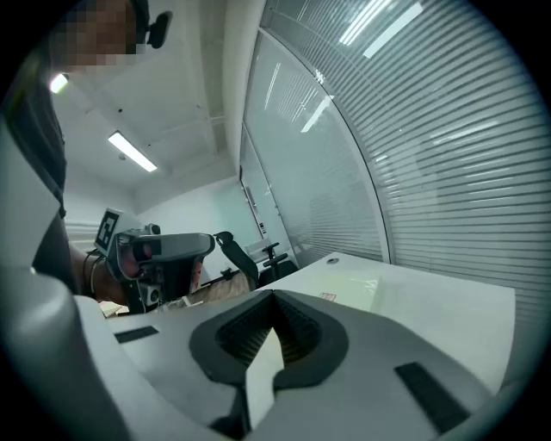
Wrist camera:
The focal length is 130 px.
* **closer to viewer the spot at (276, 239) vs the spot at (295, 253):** spot at (295, 253)
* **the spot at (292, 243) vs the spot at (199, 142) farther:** spot at (199, 142)
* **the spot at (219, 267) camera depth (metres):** 2.7
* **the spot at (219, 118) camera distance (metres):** 2.1
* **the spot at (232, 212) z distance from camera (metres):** 3.1
